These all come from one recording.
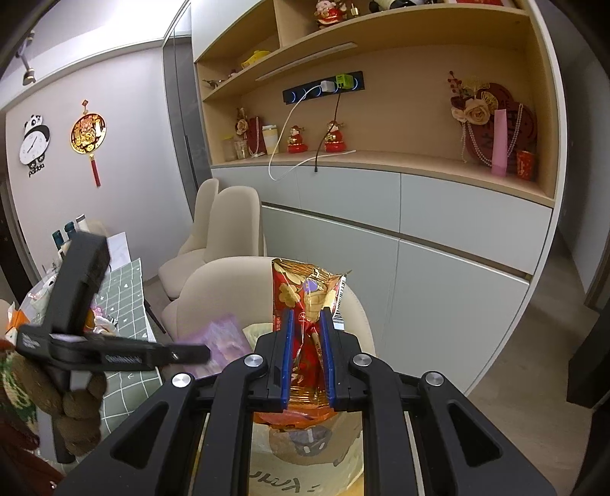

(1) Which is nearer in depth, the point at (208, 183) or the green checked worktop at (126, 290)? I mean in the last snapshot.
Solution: The green checked worktop at (126, 290)
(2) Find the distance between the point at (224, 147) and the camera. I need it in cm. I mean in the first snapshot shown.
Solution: 134.3 centimetres
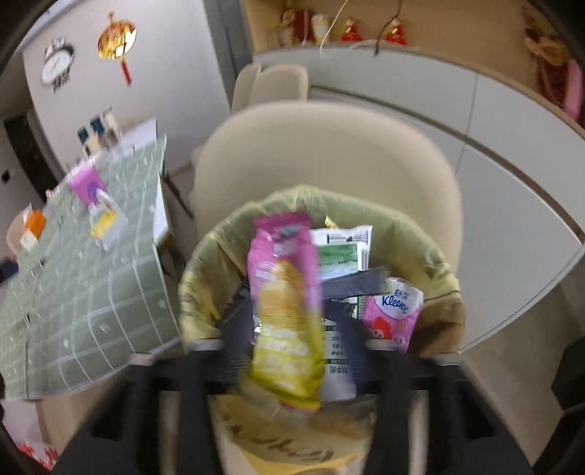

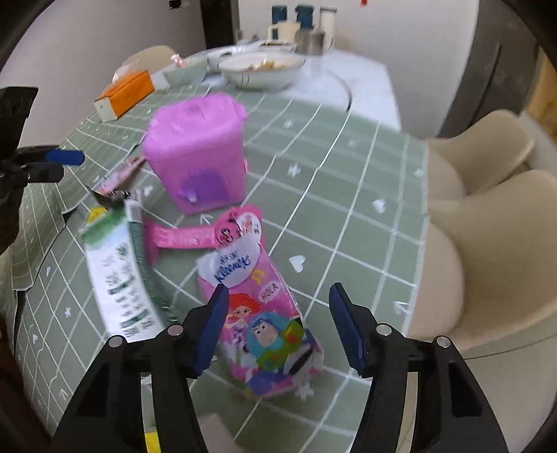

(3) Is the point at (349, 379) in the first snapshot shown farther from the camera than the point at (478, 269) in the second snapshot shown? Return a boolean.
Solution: False
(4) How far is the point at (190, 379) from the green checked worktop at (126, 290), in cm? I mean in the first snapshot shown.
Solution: 68.2 centimetres
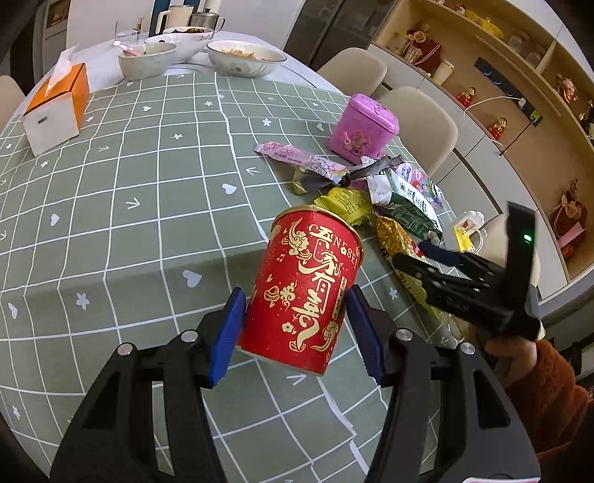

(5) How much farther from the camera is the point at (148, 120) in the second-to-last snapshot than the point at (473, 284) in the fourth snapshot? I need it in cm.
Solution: 17.1 centimetres
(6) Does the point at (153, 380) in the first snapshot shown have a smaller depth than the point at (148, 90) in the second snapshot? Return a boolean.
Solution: True
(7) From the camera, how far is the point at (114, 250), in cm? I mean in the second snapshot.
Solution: 27.5 centimetres
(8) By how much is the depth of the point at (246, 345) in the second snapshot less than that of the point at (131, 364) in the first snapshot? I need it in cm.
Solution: 2.1 centimetres
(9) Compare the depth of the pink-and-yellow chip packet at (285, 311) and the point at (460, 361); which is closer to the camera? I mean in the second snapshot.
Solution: The point at (460, 361)
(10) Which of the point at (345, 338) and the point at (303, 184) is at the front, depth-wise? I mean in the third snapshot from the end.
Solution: The point at (345, 338)
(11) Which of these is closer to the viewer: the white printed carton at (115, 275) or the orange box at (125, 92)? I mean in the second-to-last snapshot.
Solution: The white printed carton
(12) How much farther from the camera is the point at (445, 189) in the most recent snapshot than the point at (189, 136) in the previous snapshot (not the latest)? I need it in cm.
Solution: 79.1 centimetres
